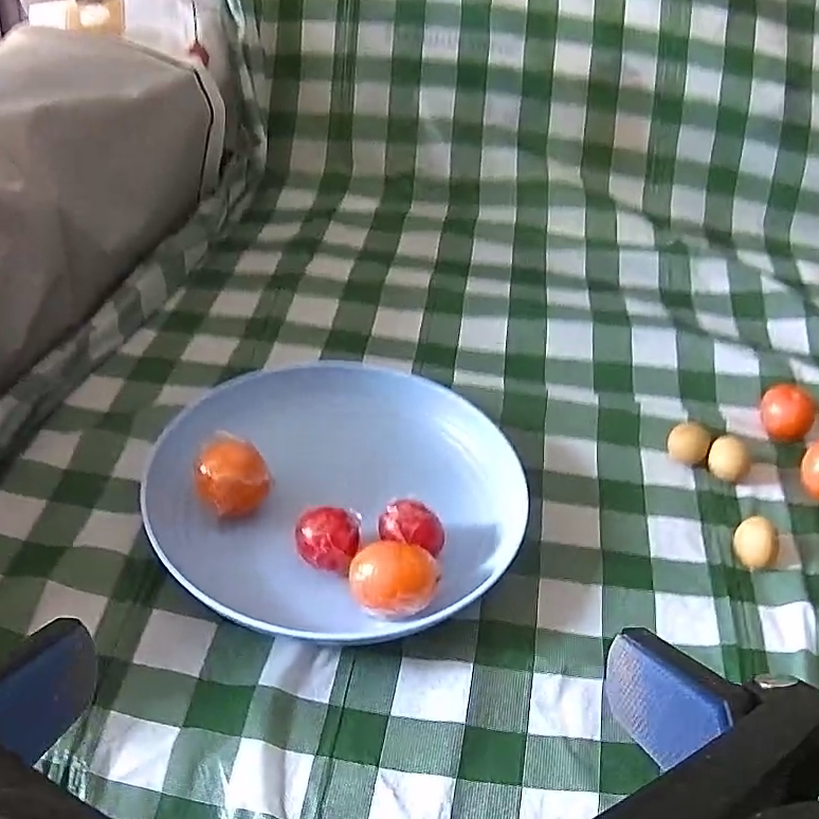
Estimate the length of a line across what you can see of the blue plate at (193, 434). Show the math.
True size ≈ 19.7 cm
Opposite edges: (145, 461), (520, 544)
Apparent size = sqrt((520 - 145)^2 + (544 - 461)^2) = 384 px
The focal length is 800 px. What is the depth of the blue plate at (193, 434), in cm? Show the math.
Depth = focal length * true size / apparent size = 800 * 19.7 / 384 = 41.0 cm
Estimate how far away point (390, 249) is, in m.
0.634
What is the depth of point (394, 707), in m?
0.334
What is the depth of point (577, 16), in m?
0.614
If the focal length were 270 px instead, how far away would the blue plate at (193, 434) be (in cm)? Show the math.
Depth = focal length * true size / apparent size = 270 * 19.7 / 384 = 13.9 cm
